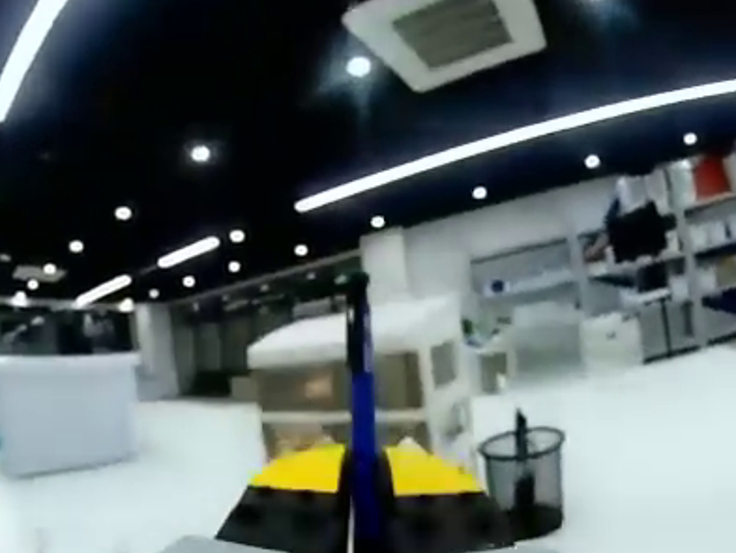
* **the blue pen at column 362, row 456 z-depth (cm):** 10.6
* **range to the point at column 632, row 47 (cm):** 215.7
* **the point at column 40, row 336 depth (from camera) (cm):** 463.9
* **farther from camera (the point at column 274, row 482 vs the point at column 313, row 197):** point at column 313, row 197
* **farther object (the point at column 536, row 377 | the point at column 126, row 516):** point at column 536, row 377
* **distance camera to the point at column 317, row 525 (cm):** 6.7
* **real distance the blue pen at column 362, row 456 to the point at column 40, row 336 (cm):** 695.1
